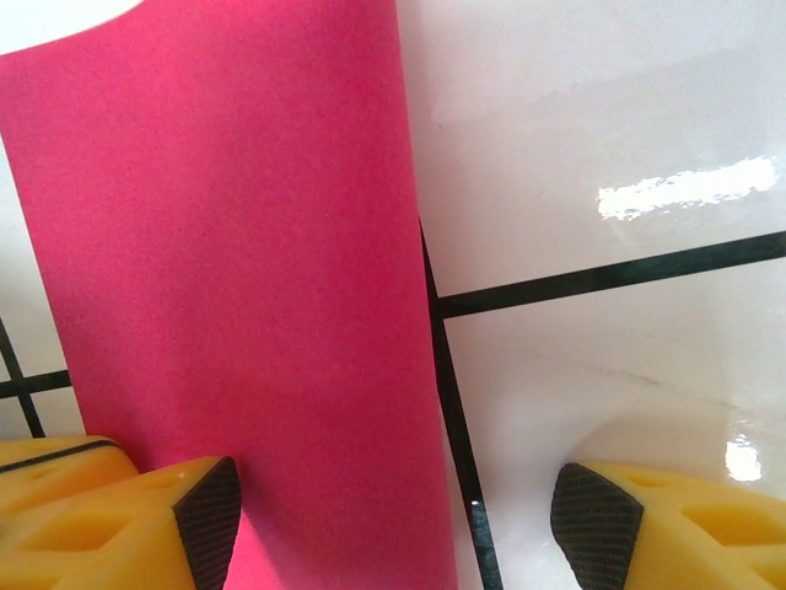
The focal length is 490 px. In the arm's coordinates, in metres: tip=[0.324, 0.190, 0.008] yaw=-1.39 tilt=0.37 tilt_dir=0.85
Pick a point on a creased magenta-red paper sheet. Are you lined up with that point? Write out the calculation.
Creased magenta-red paper sheet: pixel (209, 153)
Spot straight below the gripper: (403, 479)
Offset right in the picture ~ -0.034 m
Offset up in the picture ~ 0.062 m
Picture right, in the arm's axes = (cos(yaw), sin(yaw)) = (cos(-1.39), sin(-1.39)) = (0.180, -0.984)
Picture up, in the arm's axes = (-sin(yaw), cos(yaw)) = (0.984, 0.180)
Move = offset right * picture right + offset up * picture up = -0.034 * (0.180, -0.984) + 0.062 * (0.984, 0.180) = (0.055, 0.045) m
Goal = tip + move = (0.324, 0.190) + (0.055, 0.045) = (0.379, 0.235) m
Length of the move = sqrt(0.055**2 + 0.045**2) = 0.071 m
Lined up (within 0.02 m)? 0.071 >= 0.02, so no
